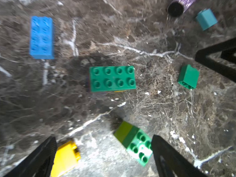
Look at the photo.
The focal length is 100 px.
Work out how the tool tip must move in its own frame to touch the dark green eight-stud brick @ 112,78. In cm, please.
1.3 to the right, 2.7 up, 6.6 forward
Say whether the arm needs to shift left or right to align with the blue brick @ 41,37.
left
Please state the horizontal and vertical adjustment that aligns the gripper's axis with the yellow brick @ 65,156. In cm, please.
5.5 to the left, 7.6 down
